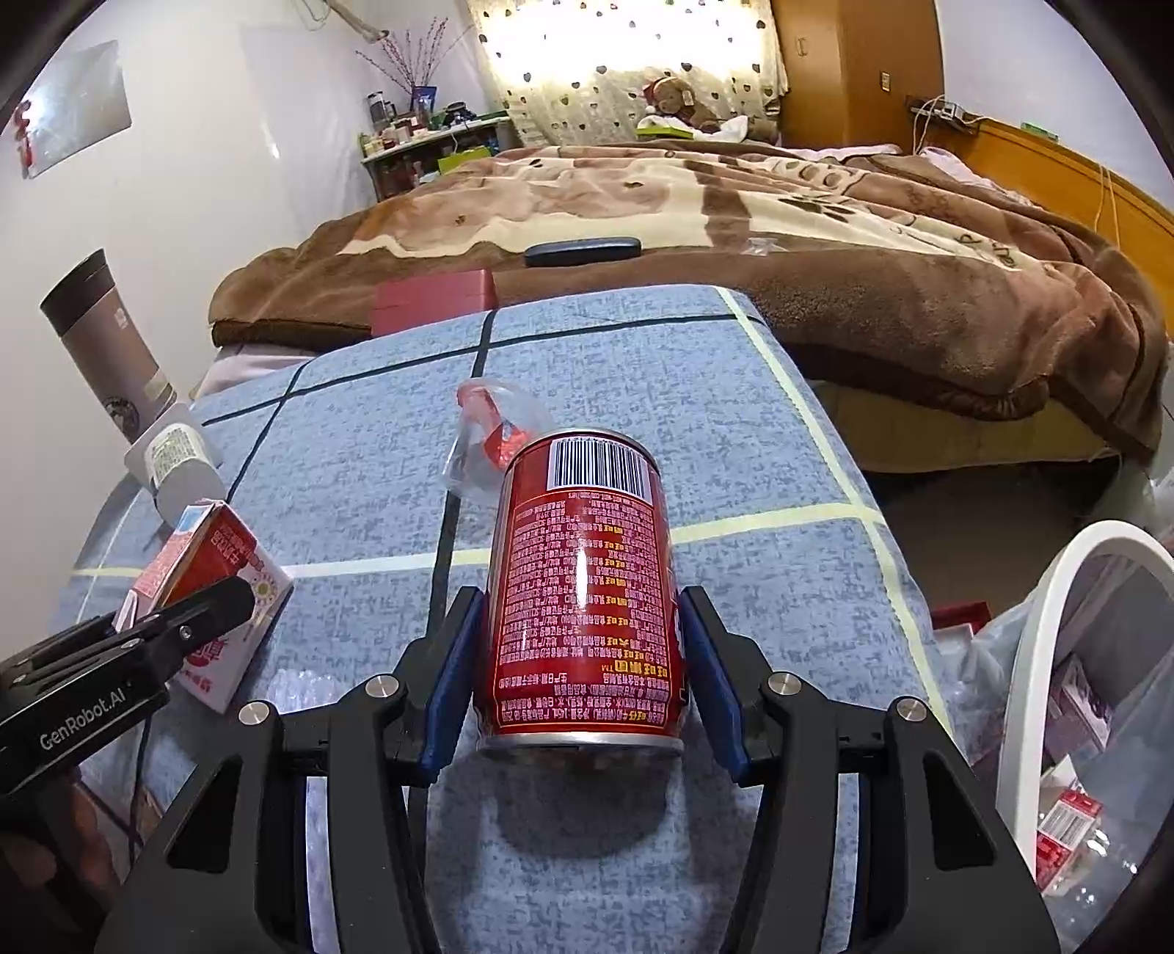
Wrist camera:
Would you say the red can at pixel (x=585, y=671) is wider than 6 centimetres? no
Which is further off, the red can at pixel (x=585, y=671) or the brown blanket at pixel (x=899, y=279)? the brown blanket
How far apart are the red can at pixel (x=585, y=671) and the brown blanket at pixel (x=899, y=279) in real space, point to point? 0.52 metres
